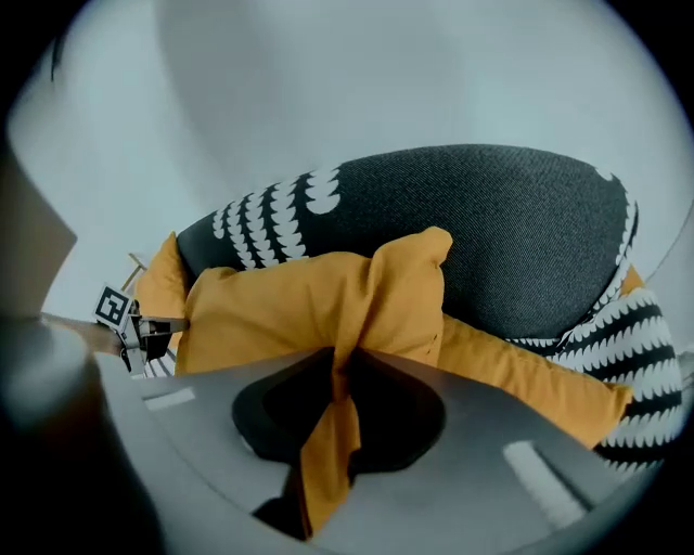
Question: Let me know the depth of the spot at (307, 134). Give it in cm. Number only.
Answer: 19.1

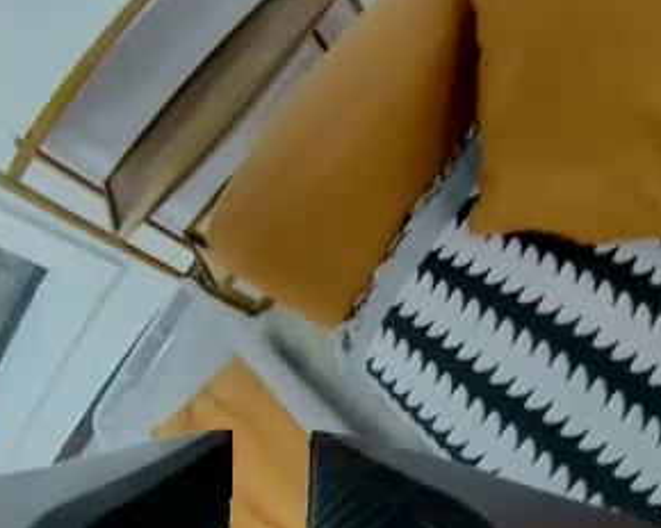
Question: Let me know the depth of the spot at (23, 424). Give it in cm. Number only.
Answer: 83.4

